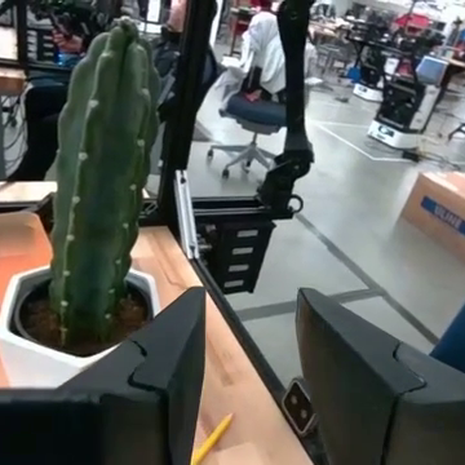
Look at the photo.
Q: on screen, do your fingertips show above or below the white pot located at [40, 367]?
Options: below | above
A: above
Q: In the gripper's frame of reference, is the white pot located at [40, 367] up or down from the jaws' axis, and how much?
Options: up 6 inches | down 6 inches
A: down 6 inches
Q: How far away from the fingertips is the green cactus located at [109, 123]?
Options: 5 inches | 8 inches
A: 8 inches
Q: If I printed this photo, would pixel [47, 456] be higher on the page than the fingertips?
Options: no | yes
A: no
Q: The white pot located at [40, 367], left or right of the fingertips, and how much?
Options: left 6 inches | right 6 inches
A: left 6 inches
